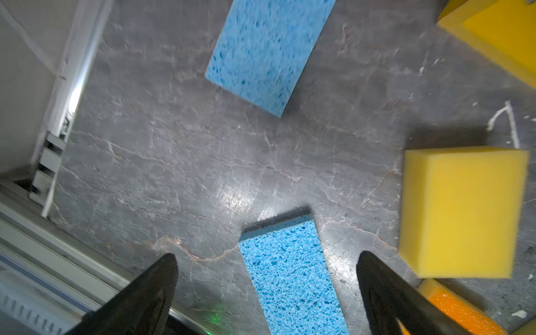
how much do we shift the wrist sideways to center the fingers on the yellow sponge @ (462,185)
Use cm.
right 15.0 cm

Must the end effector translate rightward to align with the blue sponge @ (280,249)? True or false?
true

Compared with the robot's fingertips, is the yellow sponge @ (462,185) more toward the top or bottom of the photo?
top

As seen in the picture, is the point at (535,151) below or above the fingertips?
above

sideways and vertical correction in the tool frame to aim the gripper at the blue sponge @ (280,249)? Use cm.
right 1.3 cm / down 6.4 cm

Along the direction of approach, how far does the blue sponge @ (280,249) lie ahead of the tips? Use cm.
around 6.2 cm

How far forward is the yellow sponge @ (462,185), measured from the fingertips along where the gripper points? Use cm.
around 5.6 cm

